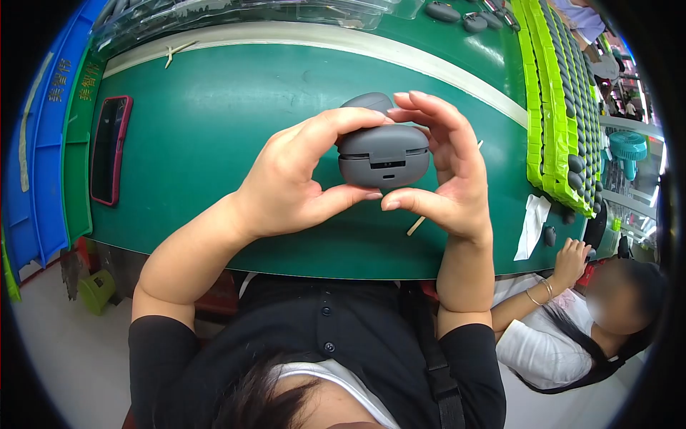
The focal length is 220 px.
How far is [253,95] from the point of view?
213 millimetres

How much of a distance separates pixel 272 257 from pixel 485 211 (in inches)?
9.74

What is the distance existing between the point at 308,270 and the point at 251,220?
145mm

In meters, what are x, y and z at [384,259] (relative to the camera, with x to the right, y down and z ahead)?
(0.065, 0.052, 0.296)

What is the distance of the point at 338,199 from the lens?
16.8 cm

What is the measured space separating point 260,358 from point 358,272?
17.8 cm

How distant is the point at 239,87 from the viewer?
20.7cm

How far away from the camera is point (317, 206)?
162mm

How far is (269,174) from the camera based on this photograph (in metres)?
0.134

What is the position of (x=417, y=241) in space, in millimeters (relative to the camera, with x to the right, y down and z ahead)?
(113, 27, 292)

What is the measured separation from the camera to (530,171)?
0.285 m

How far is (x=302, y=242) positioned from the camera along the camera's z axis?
0.268 meters

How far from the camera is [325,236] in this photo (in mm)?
271

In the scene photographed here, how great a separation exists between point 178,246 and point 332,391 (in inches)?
8.16

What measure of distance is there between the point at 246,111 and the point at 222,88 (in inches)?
1.90

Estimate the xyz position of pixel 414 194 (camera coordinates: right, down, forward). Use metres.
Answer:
(0.062, -0.022, 0.167)

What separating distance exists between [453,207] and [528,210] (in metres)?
0.336

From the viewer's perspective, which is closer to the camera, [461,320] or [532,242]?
[461,320]

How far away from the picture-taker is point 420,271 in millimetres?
315
